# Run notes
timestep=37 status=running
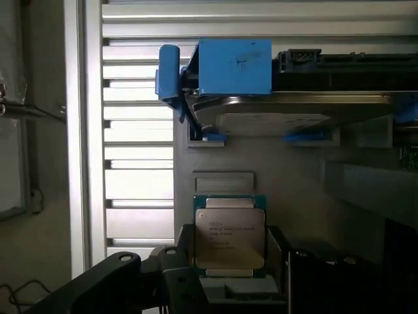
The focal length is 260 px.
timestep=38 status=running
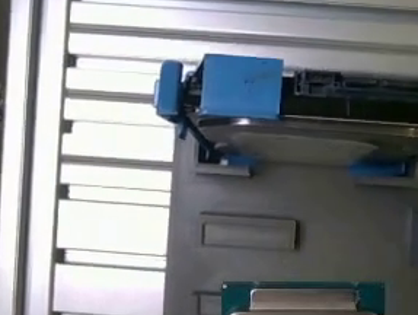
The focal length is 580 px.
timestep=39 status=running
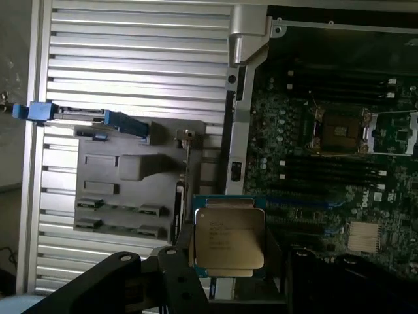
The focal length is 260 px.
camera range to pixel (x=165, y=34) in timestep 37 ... 24.8 centimeters.
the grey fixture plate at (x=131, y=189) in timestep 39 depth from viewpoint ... 44.0 centimeters.
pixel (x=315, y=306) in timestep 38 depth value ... 13.7 centimeters.
